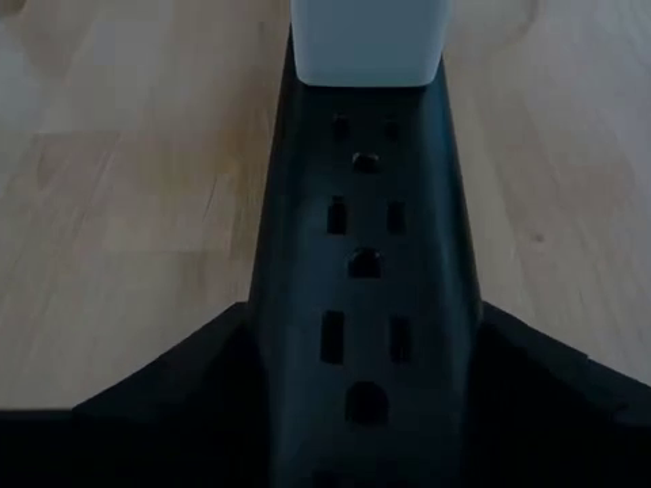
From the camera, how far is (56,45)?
6.99 inches

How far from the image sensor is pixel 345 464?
6.9 cm

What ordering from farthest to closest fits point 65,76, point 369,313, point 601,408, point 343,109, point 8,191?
point 65,76
point 8,191
point 343,109
point 369,313
point 601,408

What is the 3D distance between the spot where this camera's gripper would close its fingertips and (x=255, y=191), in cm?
5.3

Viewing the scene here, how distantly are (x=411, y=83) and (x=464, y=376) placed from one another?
7.3 centimetres

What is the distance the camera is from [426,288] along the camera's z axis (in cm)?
8.6

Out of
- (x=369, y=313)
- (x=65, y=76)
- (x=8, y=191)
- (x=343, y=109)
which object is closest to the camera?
(x=369, y=313)

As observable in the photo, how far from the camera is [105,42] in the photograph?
177 millimetres

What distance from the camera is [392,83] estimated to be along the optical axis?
0.112m

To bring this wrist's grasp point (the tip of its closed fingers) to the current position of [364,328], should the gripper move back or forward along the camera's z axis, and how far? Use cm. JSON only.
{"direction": "back", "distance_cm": 2.7}

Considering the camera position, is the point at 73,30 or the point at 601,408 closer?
the point at 601,408

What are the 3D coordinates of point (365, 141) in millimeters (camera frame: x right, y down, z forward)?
(9, -24, 105)

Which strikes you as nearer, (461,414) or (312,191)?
(461,414)

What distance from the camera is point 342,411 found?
7.4 centimetres

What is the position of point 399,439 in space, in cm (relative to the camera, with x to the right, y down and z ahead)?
(1.2, 3.2, 7.1)

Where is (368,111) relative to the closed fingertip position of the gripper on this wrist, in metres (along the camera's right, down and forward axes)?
(0.003, -0.052, 0.000)

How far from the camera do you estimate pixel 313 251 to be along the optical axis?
9.1 cm

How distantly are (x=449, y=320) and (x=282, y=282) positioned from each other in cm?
3.3

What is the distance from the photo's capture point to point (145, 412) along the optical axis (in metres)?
0.056

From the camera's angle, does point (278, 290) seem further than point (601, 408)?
Yes

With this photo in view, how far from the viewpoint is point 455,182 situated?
100 mm

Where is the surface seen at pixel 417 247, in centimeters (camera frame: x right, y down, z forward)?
(1.9, 0.1, 9.1)

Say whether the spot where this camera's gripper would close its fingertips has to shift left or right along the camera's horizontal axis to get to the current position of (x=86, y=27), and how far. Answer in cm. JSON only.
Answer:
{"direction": "left", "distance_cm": 11.0}

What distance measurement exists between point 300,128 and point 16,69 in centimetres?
14.0

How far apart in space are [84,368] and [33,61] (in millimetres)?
134

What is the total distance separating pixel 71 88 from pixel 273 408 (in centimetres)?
15.3

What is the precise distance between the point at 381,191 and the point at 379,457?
54mm
